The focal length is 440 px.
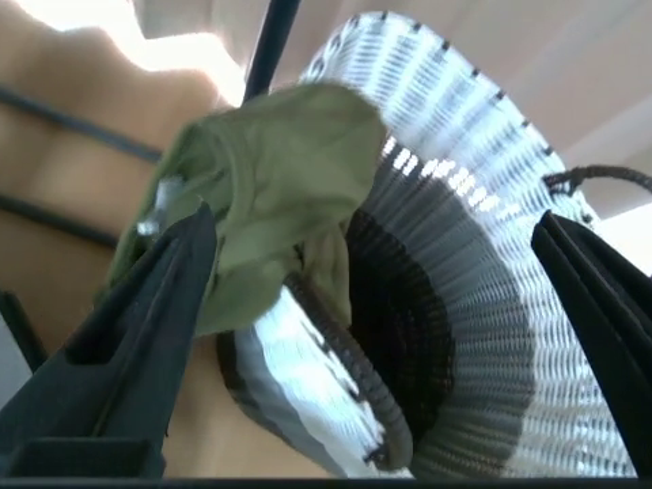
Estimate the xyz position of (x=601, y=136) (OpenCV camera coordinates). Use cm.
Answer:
(46.1, -18.0, 69.9)

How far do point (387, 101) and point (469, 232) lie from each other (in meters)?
0.194

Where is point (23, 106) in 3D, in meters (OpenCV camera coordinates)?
(-0.459, -0.210, 0.682)

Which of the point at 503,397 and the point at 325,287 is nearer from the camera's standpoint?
the point at 325,287

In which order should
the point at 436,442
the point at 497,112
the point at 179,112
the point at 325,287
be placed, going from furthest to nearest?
the point at 179,112 → the point at 436,442 → the point at 497,112 → the point at 325,287

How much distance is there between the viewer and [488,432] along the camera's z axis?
1.628 feet

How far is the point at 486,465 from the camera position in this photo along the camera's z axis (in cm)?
46.7

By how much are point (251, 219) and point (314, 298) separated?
6.1cm

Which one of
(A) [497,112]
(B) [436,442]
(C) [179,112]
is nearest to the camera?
(A) [497,112]

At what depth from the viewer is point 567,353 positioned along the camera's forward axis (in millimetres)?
449

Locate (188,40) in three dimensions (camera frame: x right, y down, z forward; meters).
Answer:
(-0.243, -0.363, 0.787)

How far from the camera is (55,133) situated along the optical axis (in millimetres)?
686

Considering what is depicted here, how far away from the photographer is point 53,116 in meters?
0.690

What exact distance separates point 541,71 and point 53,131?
0.741 m

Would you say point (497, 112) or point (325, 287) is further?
point (497, 112)

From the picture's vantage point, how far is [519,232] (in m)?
0.490

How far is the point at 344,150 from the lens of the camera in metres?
0.255

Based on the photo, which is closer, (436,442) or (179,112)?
(436,442)

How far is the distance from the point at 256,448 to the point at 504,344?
39.5 centimetres

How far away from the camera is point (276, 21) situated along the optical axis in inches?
11.39

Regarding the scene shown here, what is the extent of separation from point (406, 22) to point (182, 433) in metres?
0.602

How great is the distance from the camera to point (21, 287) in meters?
0.618

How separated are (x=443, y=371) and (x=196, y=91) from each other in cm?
63.1
